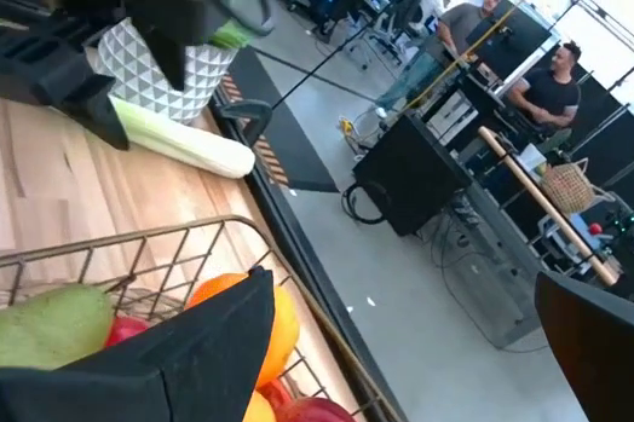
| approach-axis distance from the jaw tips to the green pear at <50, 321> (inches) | 1.3 |
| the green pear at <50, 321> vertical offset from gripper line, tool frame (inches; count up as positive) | -1.4 |
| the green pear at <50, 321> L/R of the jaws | left |
